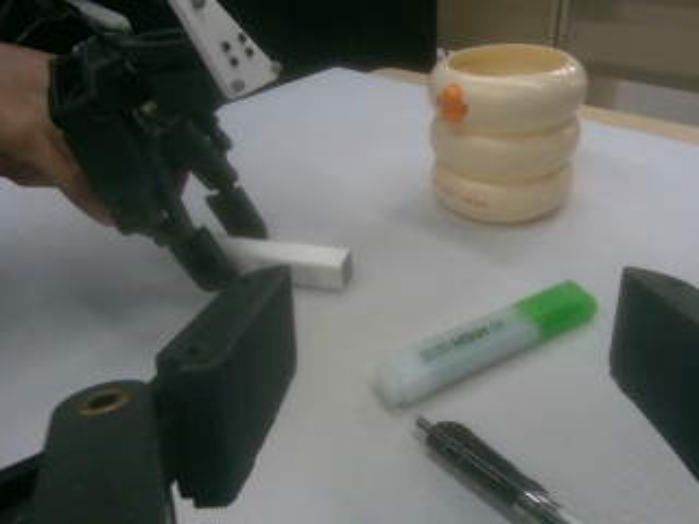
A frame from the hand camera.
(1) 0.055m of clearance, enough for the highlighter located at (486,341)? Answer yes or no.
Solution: Yes
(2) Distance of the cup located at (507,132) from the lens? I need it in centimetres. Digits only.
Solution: 29
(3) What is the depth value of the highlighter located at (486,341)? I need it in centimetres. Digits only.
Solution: 23
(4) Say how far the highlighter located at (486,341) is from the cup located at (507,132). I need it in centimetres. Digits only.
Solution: 13
